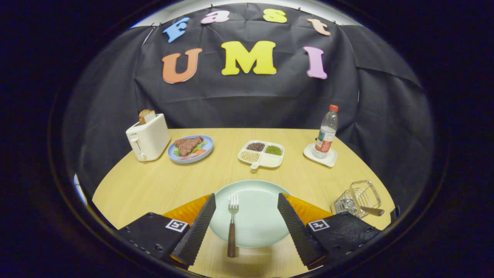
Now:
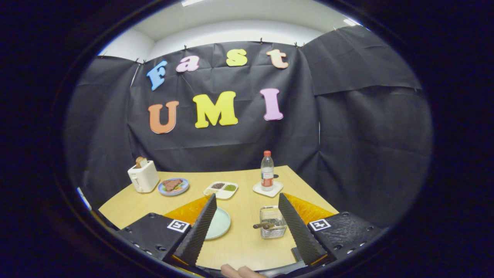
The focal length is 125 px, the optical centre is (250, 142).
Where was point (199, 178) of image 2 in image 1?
[226, 136]
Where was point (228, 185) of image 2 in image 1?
[270, 146]
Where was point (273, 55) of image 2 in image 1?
[314, 22]
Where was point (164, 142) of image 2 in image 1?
[180, 93]
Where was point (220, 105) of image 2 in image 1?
[256, 53]
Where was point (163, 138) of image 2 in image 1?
[178, 89]
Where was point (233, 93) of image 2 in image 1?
[272, 43]
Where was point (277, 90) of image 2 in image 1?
[321, 51]
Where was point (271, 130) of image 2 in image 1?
[312, 88]
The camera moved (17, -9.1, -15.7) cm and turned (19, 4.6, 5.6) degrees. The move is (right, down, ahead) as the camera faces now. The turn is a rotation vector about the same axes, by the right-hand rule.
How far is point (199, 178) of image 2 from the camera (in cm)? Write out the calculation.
Same point in image 1: (226, 136)
Lens distortion: too large to triangulate
Depth by eye ≈ 73.1 cm
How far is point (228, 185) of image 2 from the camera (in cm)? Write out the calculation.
Same point in image 1: (270, 146)
Lens distortion: too large to triangulate
Depth by eye ≈ 62.9 cm
